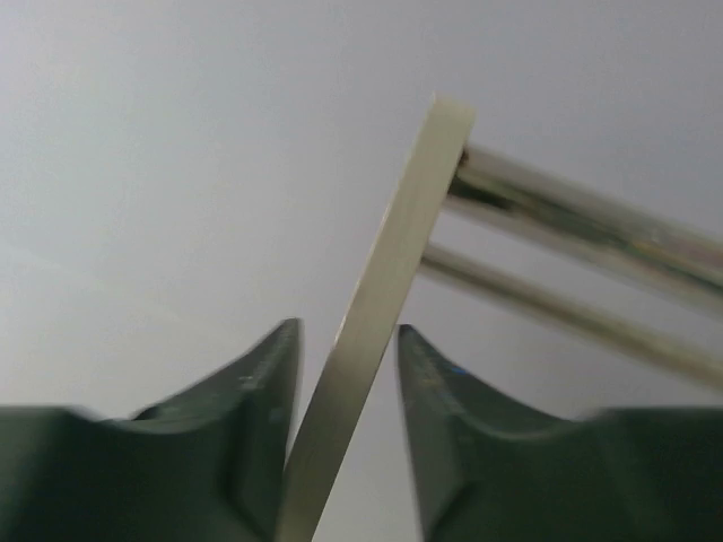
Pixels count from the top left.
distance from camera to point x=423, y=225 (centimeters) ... 12.0
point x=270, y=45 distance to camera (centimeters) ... 38.1
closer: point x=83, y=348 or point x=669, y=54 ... point x=669, y=54
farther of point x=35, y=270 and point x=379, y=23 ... point x=35, y=270
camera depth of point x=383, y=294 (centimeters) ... 12.2
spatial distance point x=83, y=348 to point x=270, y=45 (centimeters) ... 37.5
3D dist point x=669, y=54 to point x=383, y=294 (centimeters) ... 32.3
